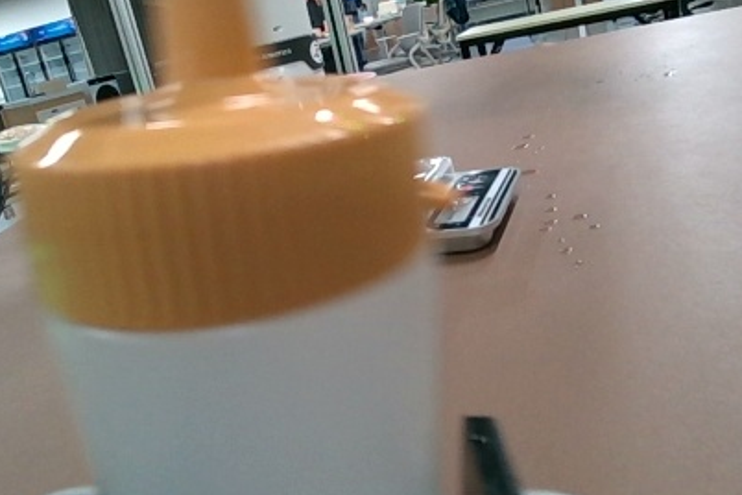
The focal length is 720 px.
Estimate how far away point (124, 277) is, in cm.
8.3
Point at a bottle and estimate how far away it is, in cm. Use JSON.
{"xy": [222, 222], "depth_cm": 8.1}
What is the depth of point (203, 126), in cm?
8.5
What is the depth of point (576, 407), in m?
0.284
